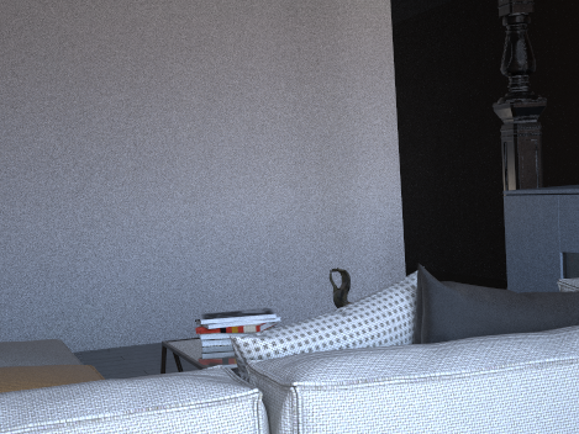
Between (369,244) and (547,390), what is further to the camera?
(369,244)

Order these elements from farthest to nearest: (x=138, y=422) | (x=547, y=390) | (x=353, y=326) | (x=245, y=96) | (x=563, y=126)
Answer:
1. (x=563, y=126)
2. (x=245, y=96)
3. (x=353, y=326)
4. (x=547, y=390)
5. (x=138, y=422)

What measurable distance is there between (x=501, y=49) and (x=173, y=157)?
11.1 feet

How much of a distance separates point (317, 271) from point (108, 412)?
5.58 m

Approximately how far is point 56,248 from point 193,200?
0.91m

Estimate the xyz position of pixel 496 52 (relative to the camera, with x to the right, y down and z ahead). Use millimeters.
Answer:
(1687, -1331, 9102)

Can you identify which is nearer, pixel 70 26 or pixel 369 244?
pixel 70 26

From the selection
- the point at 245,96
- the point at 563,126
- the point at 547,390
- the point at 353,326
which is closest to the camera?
the point at 547,390

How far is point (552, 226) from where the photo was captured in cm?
481

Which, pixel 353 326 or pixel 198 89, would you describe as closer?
pixel 353 326

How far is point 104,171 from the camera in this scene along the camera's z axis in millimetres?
6763

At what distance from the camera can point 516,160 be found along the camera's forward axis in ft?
17.8

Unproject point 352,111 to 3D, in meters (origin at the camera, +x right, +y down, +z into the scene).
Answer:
(0.41, -0.68, 7.25)

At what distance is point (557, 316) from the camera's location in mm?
2171

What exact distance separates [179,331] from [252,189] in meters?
1.02

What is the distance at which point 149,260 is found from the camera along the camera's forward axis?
22.5 feet

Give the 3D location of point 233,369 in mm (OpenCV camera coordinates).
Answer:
(-168, 460, 3278)

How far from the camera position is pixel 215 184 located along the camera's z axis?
6.97m

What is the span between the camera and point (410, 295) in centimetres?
218

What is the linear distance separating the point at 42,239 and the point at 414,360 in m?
5.13

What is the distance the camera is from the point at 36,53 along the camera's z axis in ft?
21.8

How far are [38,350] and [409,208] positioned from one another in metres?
7.16

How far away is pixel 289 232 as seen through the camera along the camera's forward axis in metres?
7.12
